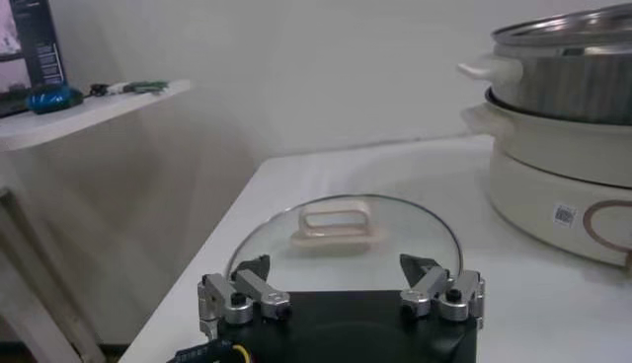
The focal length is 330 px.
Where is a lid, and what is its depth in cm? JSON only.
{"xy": [334, 242], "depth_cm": 39.5}
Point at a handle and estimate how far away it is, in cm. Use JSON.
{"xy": [499, 69], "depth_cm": 32.4}
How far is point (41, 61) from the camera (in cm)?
64.3
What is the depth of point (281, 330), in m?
0.146
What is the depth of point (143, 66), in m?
0.736
